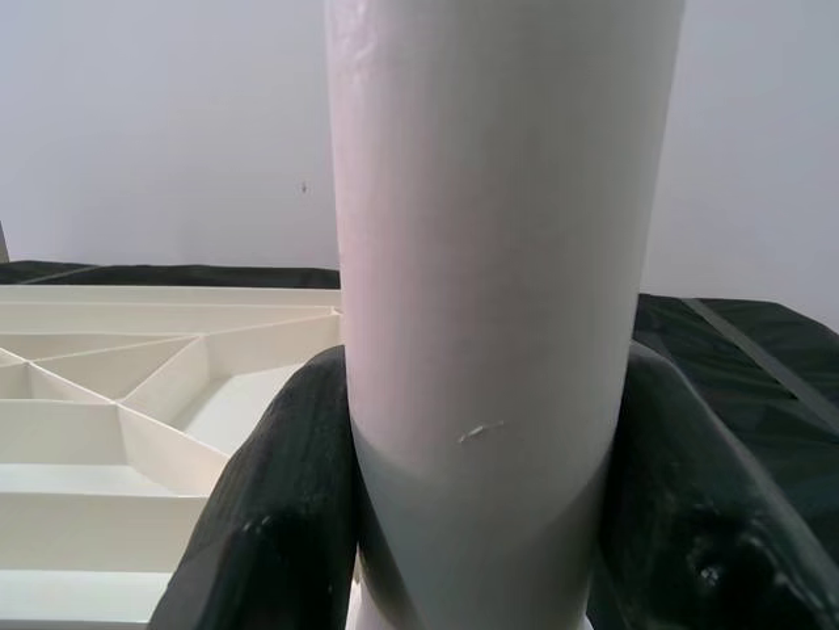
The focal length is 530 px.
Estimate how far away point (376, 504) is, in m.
0.07
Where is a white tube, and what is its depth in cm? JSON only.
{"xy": [500, 124], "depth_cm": 5.3}
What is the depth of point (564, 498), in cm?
6.3
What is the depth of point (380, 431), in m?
0.06
